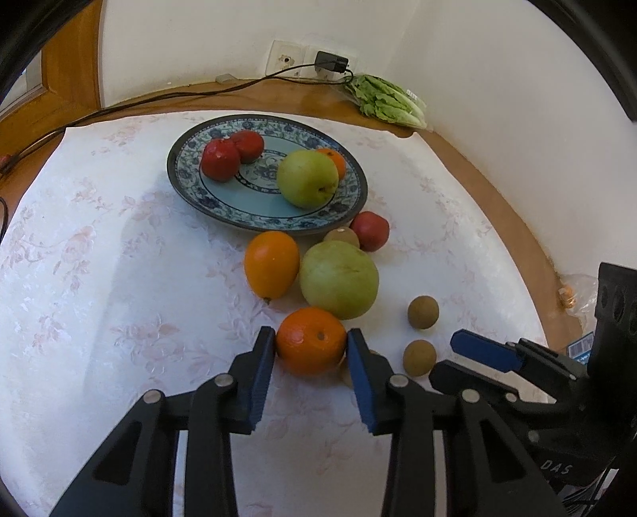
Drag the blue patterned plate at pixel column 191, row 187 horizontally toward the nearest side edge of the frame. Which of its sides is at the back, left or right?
Right.
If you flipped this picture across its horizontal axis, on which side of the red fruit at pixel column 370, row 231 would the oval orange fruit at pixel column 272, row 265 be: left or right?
Left.
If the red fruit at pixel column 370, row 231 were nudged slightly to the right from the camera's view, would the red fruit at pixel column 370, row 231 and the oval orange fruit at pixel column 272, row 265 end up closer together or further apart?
Further apart.
